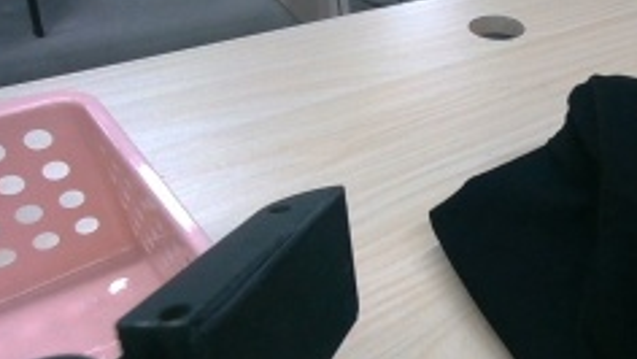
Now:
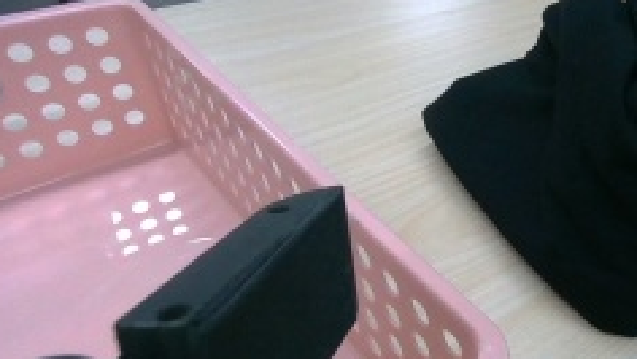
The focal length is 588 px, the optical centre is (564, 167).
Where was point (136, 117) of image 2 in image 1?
[88, 225]
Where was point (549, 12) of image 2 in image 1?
[577, 98]
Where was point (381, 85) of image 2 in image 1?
[379, 164]
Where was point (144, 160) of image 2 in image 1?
[99, 275]
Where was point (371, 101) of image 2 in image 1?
[367, 186]
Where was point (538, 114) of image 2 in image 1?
[567, 226]
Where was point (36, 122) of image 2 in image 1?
out of view
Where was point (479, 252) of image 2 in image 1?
out of view
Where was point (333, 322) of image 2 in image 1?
on the gripper
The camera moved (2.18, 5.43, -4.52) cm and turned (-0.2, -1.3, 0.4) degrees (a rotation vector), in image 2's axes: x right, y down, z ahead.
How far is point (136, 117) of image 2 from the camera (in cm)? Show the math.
In image 1: (88, 225)
Lens distortion: small
With the camera's turn undone = (88, 225) rotated by (0.2, 1.3, -0.4) degrees = (110, 225)
Parallax in y = 225 − 117 = 108 px
Pixels from centre = 225 − 167 = 58 px
Depth = (focal length × move down − pixels from centre × move ahead) ÷ parallax = (588 × 5.43 − 58 × (-4.52)) ÷ 108 = (3192.84 − (-262.16)) ÷ 108 = 3455 ÷ 108 = 32.0 cm
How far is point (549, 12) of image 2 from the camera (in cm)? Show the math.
In image 1: (577, 98)
Lens distortion: small
With the camera's turn undone = (577, 98) rotated by (0.2, 1.3, -0.4) degrees = (590, 96)
Parallax in y = 96 − 12 = 84 px
Pixels from centre = 96 − 167 = -71 px
Depth = (focal length × move down − pixels from centre × move ahead) ÷ parallax = (588 × 5.43 − (-71) × (-4.52)) ÷ 84 = (3192.84 − 320.92) ÷ 84 = 2871.92 ÷ 84 = 34.2 cm
